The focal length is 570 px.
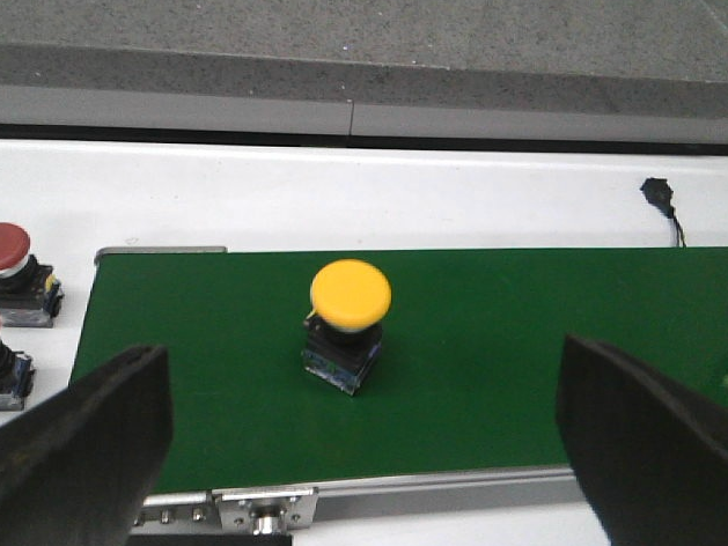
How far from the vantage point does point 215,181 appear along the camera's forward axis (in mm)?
495

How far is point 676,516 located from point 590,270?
337mm

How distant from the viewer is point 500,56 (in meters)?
0.495

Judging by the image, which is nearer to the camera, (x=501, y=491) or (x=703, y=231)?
(x=501, y=491)

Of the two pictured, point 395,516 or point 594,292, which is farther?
point 594,292

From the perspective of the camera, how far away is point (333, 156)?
53.1 centimetres

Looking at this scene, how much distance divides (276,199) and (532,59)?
10.09 inches

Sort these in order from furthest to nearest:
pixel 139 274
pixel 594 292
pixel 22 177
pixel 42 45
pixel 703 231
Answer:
pixel 703 231 > pixel 22 177 > pixel 42 45 > pixel 594 292 > pixel 139 274

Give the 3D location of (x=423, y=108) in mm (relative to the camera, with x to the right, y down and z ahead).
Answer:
(53, -149, 512)

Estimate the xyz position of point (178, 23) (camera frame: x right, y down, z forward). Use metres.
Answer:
(-0.152, -0.204, 0.464)

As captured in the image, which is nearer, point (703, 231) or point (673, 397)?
point (673, 397)

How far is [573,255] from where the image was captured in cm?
40.0

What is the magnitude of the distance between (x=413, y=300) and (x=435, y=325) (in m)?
0.022

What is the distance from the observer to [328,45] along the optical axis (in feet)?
1.548

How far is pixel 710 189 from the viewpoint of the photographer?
0.559m

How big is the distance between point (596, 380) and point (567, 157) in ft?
1.680

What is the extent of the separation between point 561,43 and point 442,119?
0.417 feet

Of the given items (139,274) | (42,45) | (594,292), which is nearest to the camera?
(139,274)

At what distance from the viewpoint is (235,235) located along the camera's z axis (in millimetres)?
462

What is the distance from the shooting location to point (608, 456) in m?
0.098

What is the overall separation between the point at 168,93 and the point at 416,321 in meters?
0.293

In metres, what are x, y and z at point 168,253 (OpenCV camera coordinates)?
(-0.123, -0.012, 0.360)

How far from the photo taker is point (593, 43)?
0.524m
